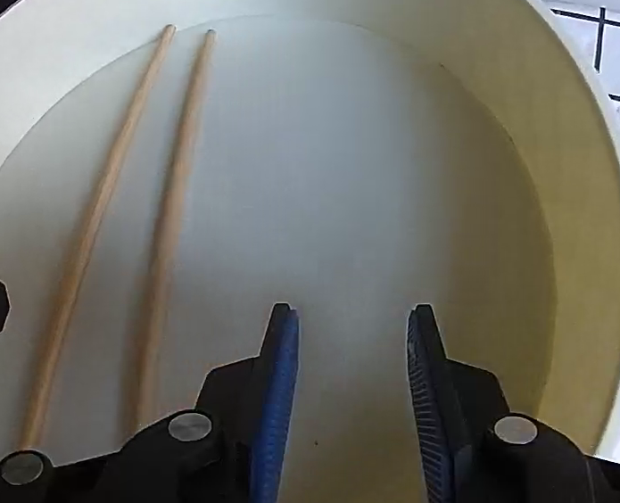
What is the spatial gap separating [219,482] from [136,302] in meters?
0.130

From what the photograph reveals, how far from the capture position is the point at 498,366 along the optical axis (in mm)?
158

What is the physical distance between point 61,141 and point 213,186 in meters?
0.094

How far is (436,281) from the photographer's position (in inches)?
6.81

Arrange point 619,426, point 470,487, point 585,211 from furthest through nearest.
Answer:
point 585,211 > point 619,426 > point 470,487

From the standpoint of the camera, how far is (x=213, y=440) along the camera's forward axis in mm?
77

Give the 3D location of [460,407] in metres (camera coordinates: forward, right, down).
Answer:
(0.085, 0.024, 0.026)

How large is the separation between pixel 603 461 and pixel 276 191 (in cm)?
15.1

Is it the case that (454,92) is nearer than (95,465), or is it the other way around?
(95,465)

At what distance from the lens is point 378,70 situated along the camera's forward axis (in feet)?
0.692

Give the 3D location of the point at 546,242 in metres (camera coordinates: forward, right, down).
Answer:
(0.168, 0.077, -0.002)

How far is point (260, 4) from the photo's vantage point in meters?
0.232

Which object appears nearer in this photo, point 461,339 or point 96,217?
point 461,339

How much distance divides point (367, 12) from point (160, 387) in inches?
6.56

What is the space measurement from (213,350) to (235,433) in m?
0.102

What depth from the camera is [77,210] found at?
8.67 inches

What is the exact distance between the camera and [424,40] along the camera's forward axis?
20.2 cm

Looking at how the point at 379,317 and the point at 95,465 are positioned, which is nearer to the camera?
the point at 95,465

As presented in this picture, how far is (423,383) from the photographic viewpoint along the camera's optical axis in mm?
96

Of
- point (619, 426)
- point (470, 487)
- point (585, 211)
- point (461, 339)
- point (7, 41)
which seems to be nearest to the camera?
point (470, 487)

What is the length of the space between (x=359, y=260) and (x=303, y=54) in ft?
0.322

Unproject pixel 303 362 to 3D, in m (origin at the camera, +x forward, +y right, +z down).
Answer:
(0.173, -0.002, 0.036)

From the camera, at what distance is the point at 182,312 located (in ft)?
0.623
